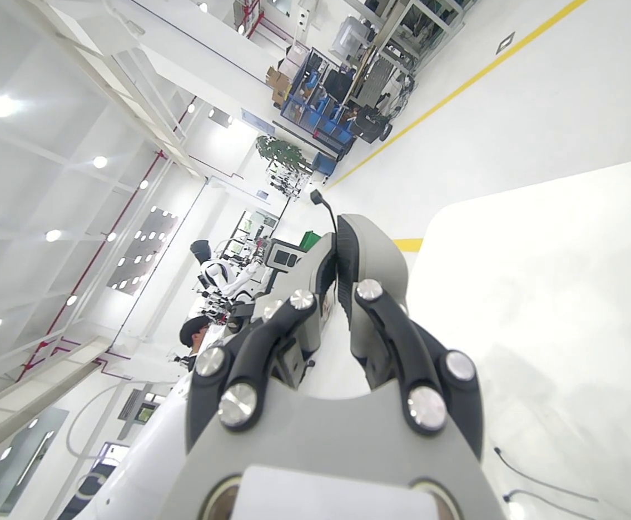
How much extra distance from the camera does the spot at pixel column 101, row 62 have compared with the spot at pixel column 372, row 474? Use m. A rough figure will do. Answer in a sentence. With the spot at pixel column 372, row 474 set to zero depth, the spot at pixel column 101, row 62 sits at 3.9 m.
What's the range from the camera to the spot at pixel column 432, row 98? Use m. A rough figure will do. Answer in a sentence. The camera's distance to the spot at pixel column 432, row 98 comes out to 2.3 m.
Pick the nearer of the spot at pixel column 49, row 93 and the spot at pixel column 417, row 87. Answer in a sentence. Of the spot at pixel column 49, row 93 and the spot at pixel column 417, row 87, the camera is closer to the spot at pixel column 417, row 87.
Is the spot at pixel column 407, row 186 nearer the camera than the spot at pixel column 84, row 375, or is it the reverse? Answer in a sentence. Between the spot at pixel column 407, row 186 and the spot at pixel column 84, row 375, the one that comes first in depth is the spot at pixel column 407, row 186.
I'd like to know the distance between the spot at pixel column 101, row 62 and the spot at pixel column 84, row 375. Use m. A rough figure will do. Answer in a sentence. The estimated distance from the spot at pixel column 84, row 375 to the spot at pixel column 101, row 62 is 6.3 m.
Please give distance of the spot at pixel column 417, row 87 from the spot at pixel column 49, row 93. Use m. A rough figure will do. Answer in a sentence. The distance from the spot at pixel column 417, row 87 to the spot at pixel column 49, row 93 is 5.3 m.
